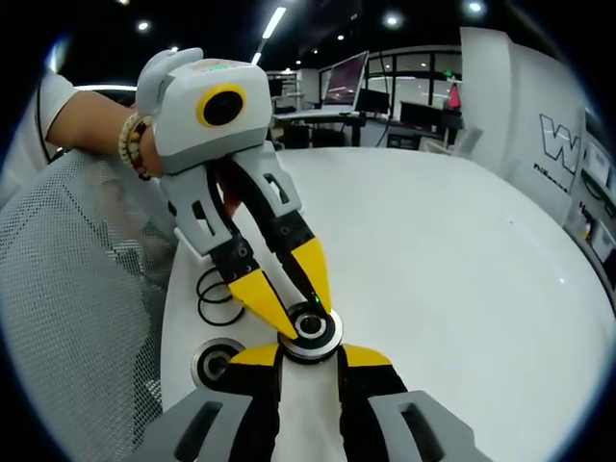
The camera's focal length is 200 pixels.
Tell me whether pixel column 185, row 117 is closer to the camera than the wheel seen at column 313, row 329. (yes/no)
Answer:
yes
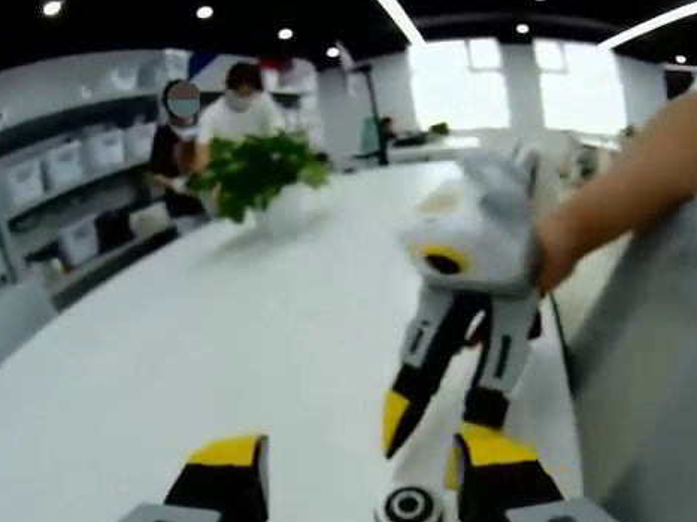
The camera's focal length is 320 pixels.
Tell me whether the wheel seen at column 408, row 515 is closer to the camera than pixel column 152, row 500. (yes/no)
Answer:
yes
